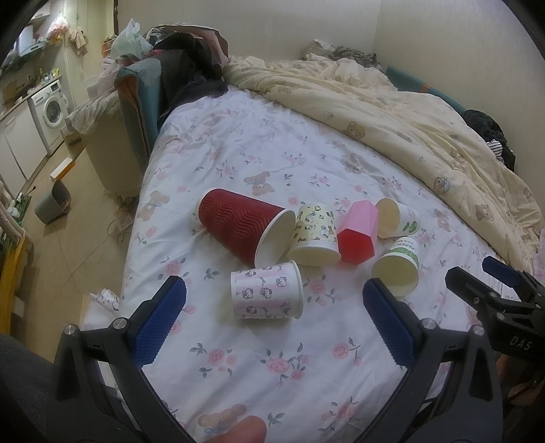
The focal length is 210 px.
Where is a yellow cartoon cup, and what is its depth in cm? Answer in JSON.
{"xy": [315, 235], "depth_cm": 25.4}
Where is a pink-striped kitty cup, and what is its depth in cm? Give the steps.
Location: (266, 295)
Endpoints: (231, 292), (302, 289)
Apparent size = sqrt((302 - 231)**2 + (292 - 289)**2) = 71 px
Actual size ~ 7.2 cm
Depth = focal length * actual size / apparent size = 210 * 7.2 / 71 = 21.3 cm
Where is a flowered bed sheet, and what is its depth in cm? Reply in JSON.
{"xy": [273, 358], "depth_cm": 20.2}
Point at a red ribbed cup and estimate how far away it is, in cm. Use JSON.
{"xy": [238, 222], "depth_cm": 25.0}
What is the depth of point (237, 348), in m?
0.203
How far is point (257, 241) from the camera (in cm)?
23.2
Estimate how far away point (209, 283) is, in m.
0.252
